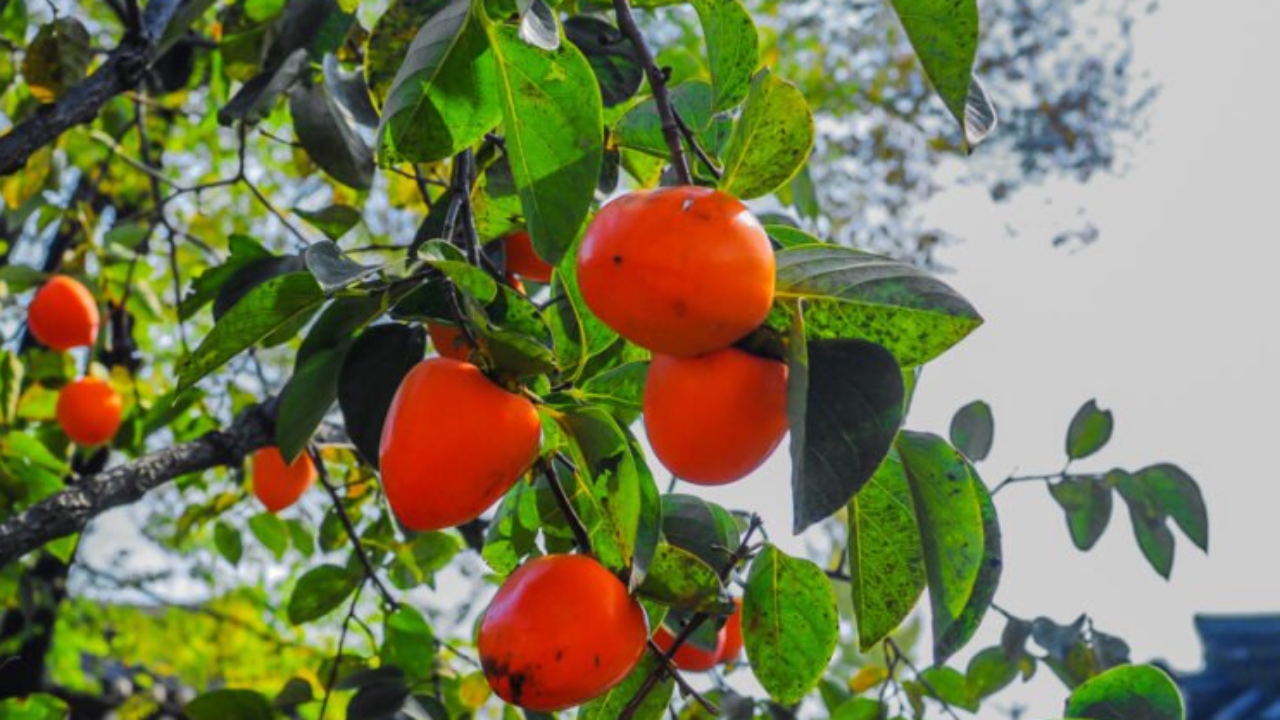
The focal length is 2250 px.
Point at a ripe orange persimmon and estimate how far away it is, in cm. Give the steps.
Position in the image: (677, 268)
Edges: (577, 256), (771, 282)
Span in pixels = sqrt((771 - 577)^2 + (282 - 256)^2) = 196 px
True span ≈ 6.7 cm
Distance from the camera = focal length * true span / span in pixels = 2250 * 6.7 / 196 = 76.9 cm
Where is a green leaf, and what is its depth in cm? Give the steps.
Position in the image: (549, 135)
Edges: (514, 28), (563, 261)
Span in pixels = sqrt((563 - 514)^2 + (261 - 28)^2) = 238 px
True span ≈ 9.1 cm
Distance from the camera = focal length * true span / span in pixels = 2250 * 9.1 / 238 = 86.0 cm
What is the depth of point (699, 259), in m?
0.758
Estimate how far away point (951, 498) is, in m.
0.828
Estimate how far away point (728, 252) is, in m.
0.761
